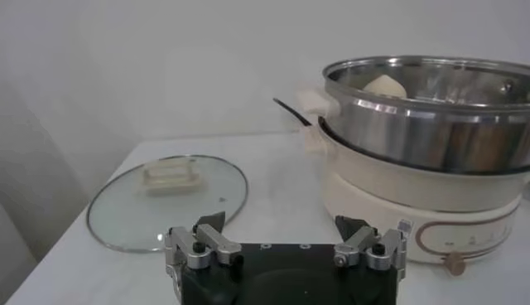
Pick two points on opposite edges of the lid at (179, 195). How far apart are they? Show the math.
Actual size ≈ 27.6 cm
Opposite edges: (91, 234), (239, 169)
Apparent size = √((239 − 91)² + (234 − 169)²) = 162 px
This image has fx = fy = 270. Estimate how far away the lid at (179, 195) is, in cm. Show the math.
Distance from the camera = focal length × actual size / apparent size = 270 × 27.6 / 162 = 46.0 cm
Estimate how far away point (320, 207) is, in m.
0.461
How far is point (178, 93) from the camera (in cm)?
66.3
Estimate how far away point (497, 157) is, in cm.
26.9
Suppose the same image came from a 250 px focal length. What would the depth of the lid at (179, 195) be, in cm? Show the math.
Distance from the camera = focal length × actual size / apparent size = 250 × 27.6 / 162 = 42.6 cm
